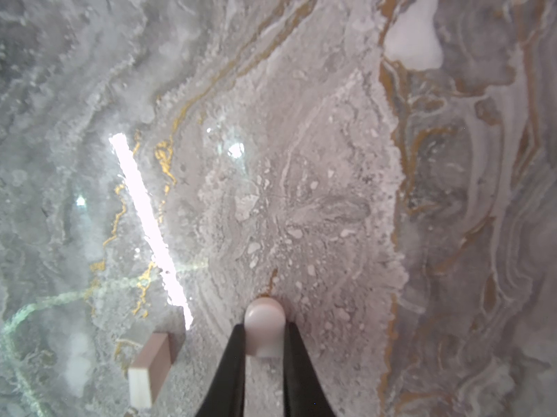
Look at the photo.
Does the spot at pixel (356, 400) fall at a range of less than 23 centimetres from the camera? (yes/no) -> yes
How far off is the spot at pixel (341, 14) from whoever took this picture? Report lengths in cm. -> 7.4 centimetres
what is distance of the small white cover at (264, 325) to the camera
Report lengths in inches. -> 3.5 inches
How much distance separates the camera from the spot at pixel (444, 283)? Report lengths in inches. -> 3.8 inches
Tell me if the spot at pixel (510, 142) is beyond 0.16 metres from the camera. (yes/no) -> no
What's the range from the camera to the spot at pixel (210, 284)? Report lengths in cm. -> 9.3 centimetres
